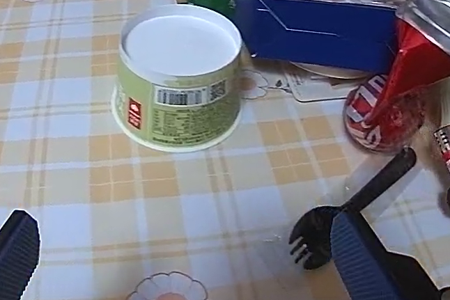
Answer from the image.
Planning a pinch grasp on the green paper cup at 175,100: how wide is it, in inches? About 2.7 in
